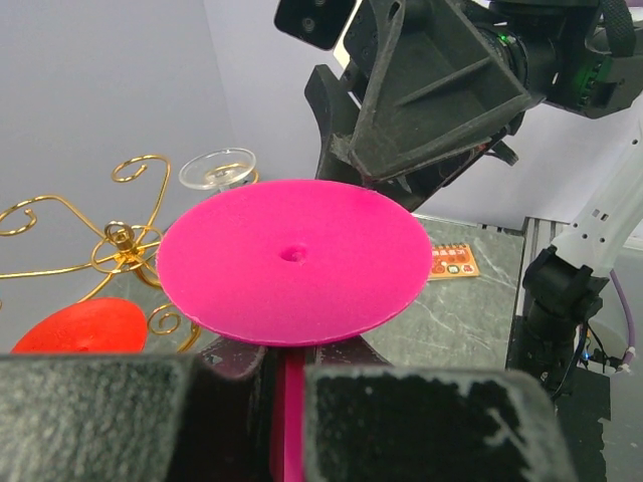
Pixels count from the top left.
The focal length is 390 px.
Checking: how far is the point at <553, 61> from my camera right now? About 23.9 cm
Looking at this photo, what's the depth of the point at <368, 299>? About 9.2 cm
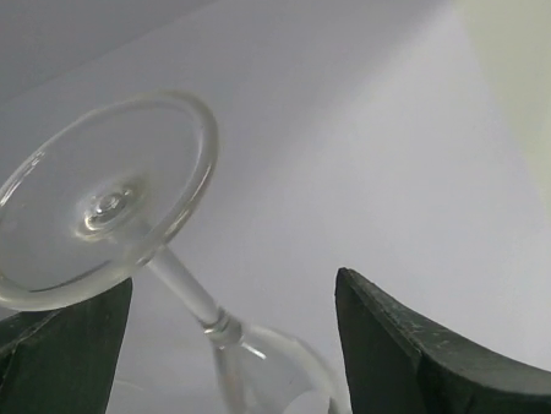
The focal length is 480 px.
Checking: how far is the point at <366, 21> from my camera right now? About 72.6 cm
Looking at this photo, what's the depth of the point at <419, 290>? About 69.5 cm
